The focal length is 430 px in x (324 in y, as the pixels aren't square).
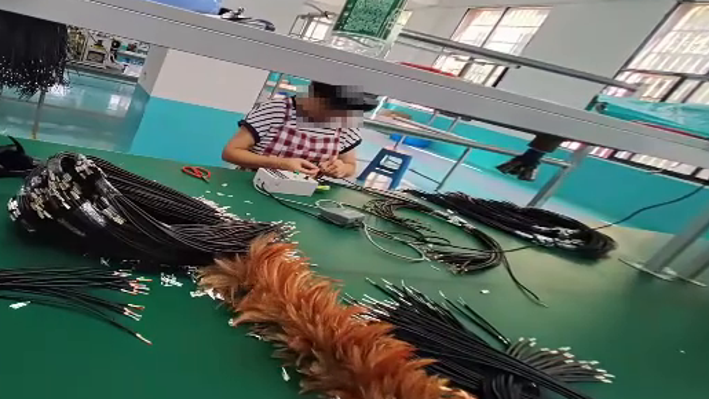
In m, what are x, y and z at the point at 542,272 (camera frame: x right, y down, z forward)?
(0.417, 0.231, 1.389)

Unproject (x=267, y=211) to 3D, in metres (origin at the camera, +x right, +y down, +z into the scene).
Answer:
(-0.198, 0.041, 1.060)

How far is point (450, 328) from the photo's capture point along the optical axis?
83.0cm

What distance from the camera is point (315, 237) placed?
102.8cm

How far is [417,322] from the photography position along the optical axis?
80.5 cm

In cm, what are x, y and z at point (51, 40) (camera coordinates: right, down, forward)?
(-117.3, -87.0, 140.6)

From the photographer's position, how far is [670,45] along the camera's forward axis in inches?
326.73

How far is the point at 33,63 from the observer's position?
55.70 inches

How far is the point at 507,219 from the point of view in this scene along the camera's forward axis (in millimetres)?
1784

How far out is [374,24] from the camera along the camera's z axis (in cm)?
47.1

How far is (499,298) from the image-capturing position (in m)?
1.09

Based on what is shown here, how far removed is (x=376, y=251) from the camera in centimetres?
106.7
